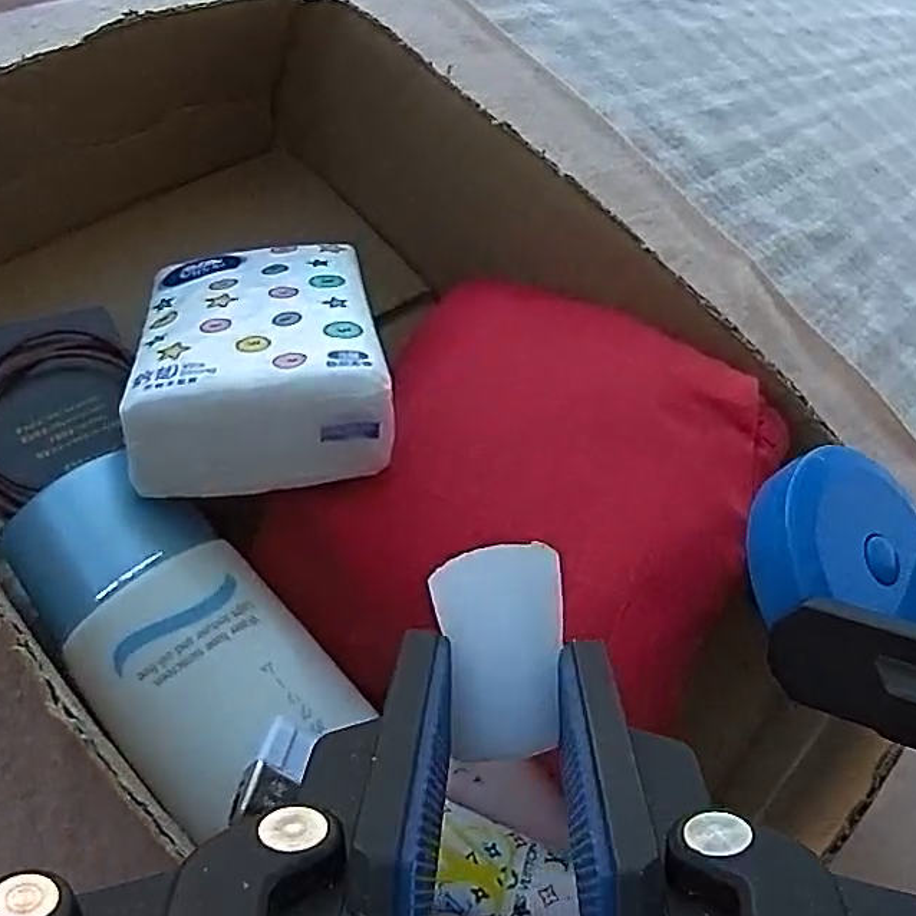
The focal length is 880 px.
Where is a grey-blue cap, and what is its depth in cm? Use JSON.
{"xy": [102, 541], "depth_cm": 16.4}
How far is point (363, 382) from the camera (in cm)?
16.8
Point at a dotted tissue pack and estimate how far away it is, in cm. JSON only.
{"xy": [260, 366], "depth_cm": 16.7}
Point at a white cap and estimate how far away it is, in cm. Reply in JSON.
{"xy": [494, 639], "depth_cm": 12.0}
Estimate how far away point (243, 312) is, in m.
0.184
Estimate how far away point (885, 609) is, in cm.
15.0
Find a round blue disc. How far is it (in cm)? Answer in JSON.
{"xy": [843, 553], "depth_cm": 15.1}
